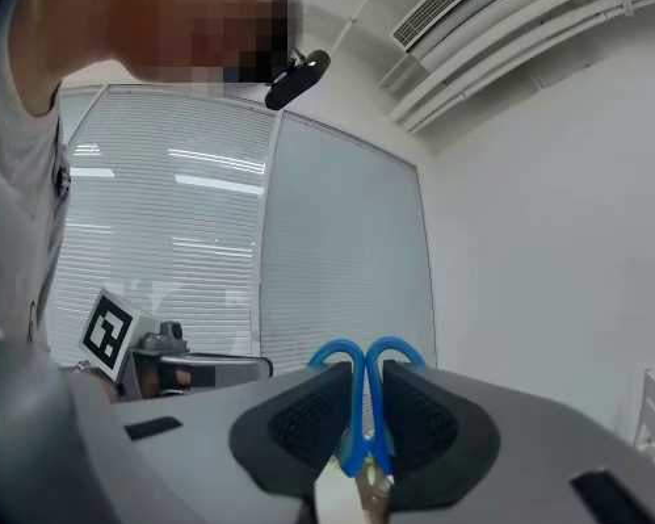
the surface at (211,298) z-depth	75.2 cm
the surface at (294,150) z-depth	101.7 cm
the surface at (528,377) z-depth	68.5 cm
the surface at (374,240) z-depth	112.8 cm
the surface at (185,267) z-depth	73.2 cm
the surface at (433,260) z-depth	129.3 cm
